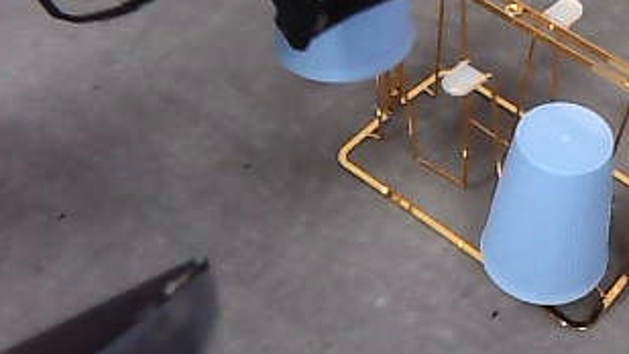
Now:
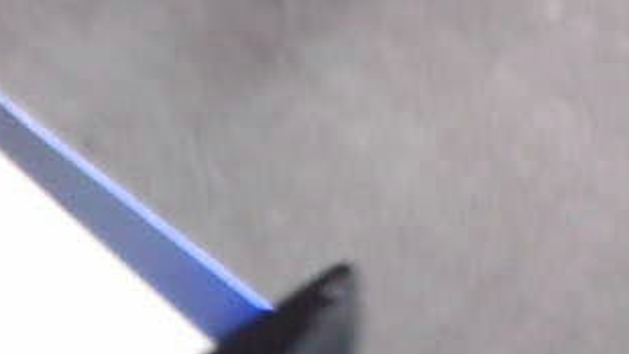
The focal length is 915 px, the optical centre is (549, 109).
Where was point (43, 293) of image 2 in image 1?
out of view
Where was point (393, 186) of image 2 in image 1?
out of view
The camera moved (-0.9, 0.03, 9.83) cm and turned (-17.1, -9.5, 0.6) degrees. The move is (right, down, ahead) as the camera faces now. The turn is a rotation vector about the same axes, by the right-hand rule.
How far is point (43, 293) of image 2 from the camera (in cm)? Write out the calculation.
Same point in image 1: out of view, so can't triangulate
Depth ≈ 46.4 cm
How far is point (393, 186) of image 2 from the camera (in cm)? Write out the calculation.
Same point in image 1: out of view, so can't triangulate
Depth ≈ 47.7 cm
